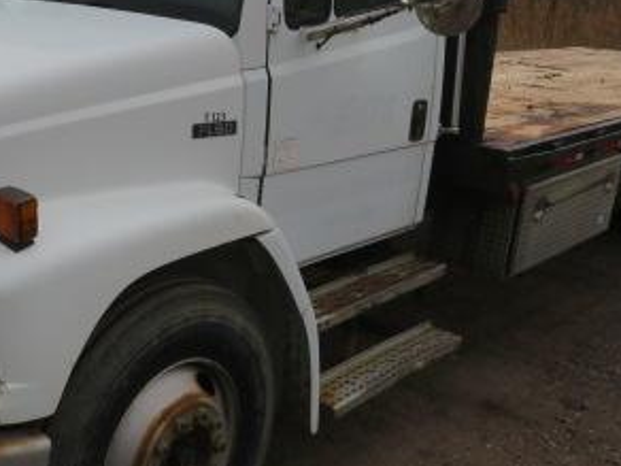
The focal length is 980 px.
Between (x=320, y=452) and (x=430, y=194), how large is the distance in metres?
1.17

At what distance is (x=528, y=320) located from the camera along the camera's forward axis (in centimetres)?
545

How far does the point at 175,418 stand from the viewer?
2.68 m

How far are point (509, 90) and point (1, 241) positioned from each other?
4161 mm

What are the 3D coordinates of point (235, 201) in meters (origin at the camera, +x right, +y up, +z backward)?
(-0.22, 0.09, -2.81)

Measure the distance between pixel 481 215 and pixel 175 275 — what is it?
1954mm

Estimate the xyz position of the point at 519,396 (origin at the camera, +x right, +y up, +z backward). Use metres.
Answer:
(0.93, -0.72, -4.50)

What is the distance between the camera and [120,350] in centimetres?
246

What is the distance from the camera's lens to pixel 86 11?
295cm

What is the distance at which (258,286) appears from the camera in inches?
122

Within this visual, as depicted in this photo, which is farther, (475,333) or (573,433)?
(475,333)

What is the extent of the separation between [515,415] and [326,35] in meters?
2.02

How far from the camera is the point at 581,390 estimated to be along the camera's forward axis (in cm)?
464

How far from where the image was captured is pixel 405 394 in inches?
173

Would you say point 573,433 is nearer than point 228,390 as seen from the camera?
No

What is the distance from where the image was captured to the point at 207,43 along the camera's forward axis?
110 inches

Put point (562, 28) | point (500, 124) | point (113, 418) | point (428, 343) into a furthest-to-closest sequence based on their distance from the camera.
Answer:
point (562, 28) > point (500, 124) > point (428, 343) > point (113, 418)

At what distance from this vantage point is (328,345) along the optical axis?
4204 mm

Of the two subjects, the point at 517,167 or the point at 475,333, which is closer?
the point at 517,167

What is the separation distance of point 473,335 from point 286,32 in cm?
262

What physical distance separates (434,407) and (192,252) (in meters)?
2.00

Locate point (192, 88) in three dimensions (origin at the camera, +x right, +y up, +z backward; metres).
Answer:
(-0.34, 0.41, -2.76)

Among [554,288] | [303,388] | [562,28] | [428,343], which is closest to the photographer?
[303,388]
